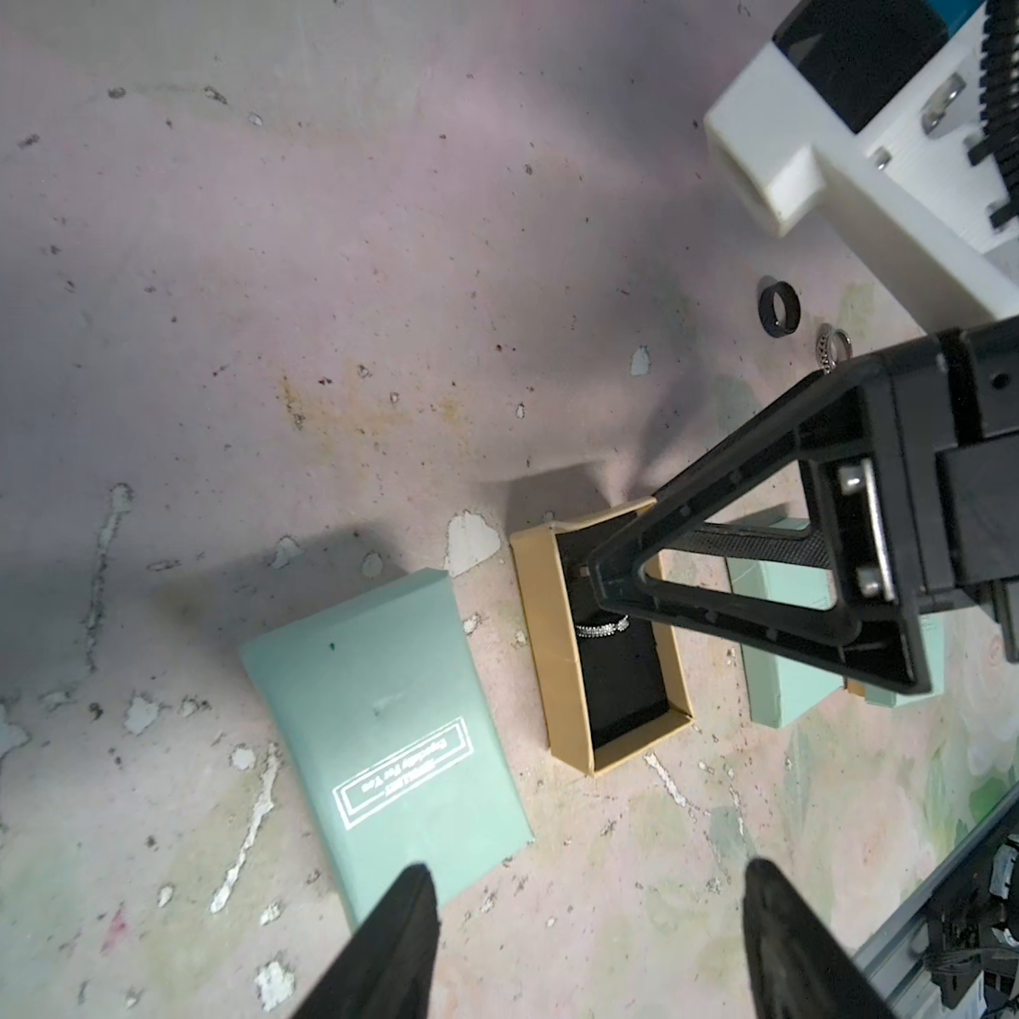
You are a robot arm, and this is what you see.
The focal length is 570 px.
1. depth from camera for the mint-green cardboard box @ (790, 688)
257mm
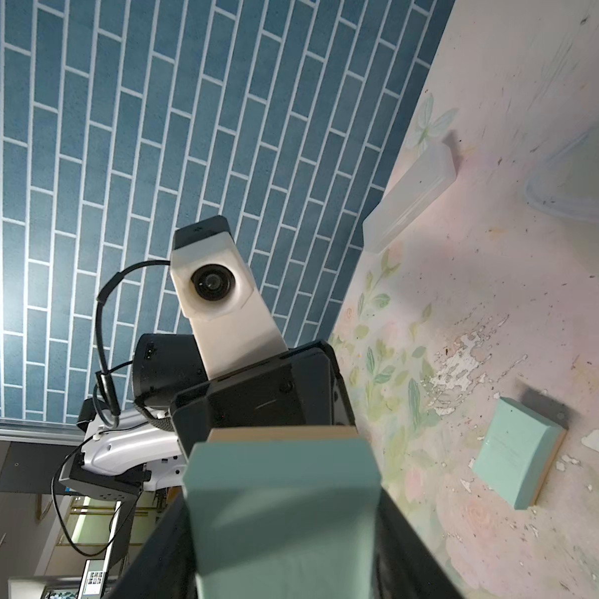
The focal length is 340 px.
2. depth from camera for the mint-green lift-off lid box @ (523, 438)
304mm
